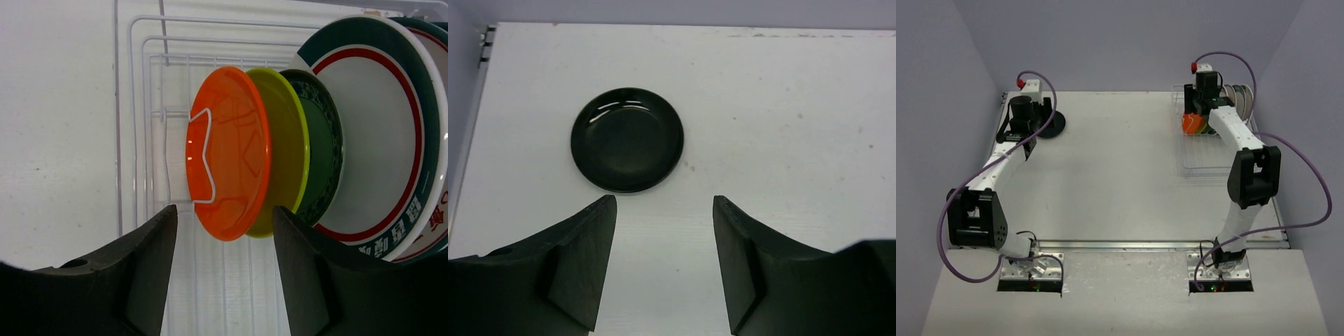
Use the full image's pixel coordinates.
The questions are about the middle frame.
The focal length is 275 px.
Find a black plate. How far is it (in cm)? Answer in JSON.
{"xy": [627, 138], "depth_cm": 37.2}
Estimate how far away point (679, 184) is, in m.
0.363
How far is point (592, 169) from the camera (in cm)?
35.5
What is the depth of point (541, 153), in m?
0.370
